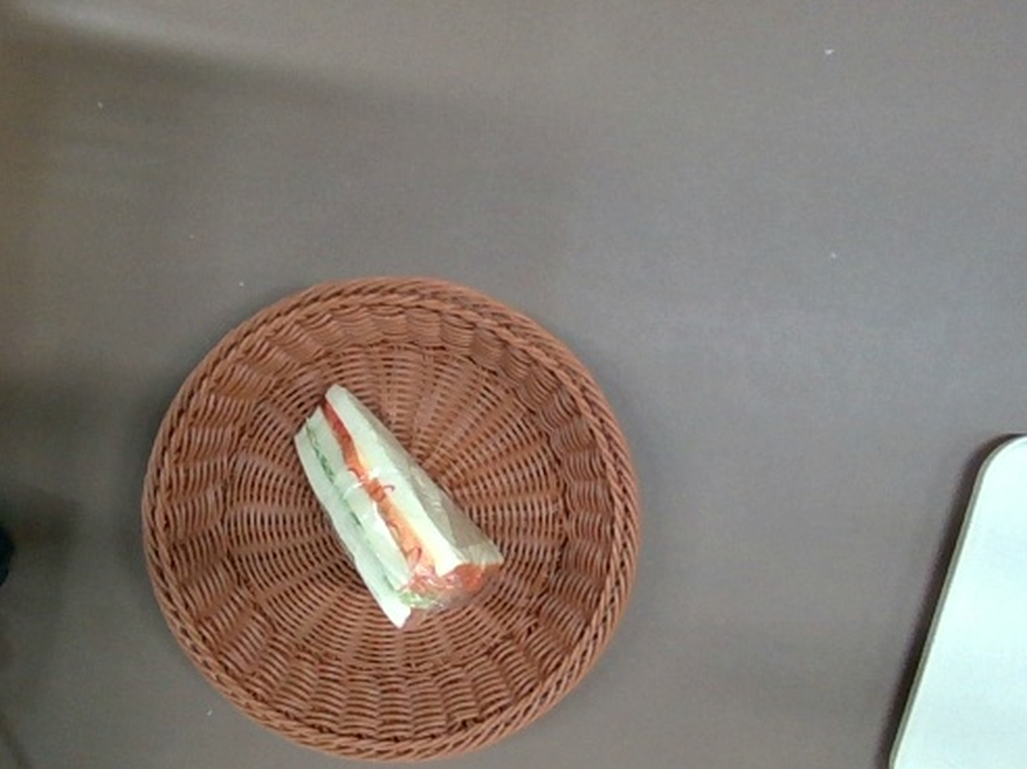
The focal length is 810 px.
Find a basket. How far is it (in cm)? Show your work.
Location: (390, 728)
Endpoints: (142, 518), (638, 518)
Size in pixels = 638 - 142 = 496 px
Actual size ≈ 29.3 cm
Distance = focal length × actual size / size in pixels = 810 × 29.3 / 496 = 47.8 cm
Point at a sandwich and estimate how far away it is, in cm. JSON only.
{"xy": [390, 503], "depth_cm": 43.2}
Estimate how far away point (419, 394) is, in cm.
50.5
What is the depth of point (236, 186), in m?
0.504
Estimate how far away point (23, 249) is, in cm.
51.1
